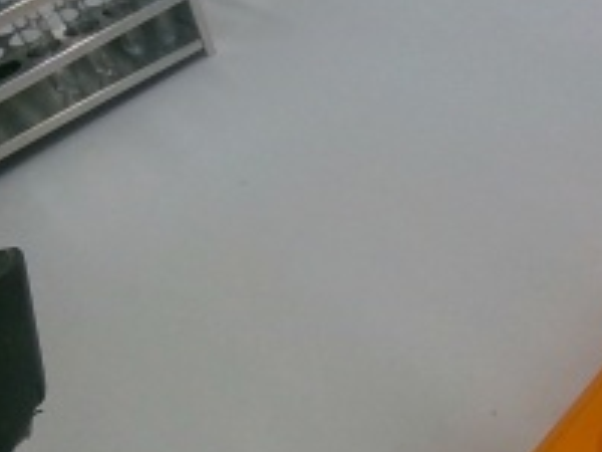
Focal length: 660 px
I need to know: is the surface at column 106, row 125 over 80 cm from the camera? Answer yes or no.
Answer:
no
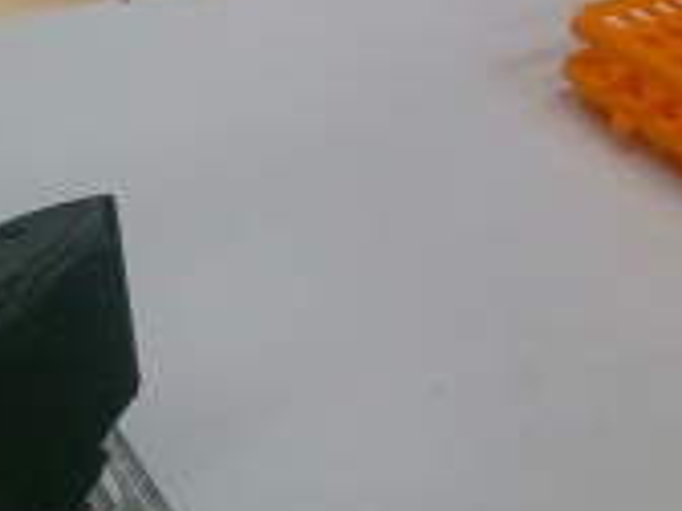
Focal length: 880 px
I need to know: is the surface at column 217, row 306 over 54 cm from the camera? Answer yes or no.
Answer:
no
